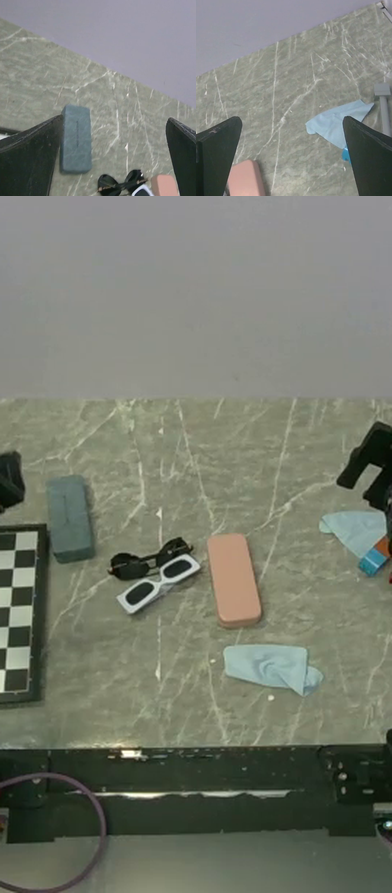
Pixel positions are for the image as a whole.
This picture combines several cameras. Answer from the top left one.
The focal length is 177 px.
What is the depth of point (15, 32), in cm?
51.2
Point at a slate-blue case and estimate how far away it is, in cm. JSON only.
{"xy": [76, 139], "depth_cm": 40.5}
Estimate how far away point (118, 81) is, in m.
0.644
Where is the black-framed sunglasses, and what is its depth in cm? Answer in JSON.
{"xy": [135, 177], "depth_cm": 45.8}
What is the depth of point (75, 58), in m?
0.588
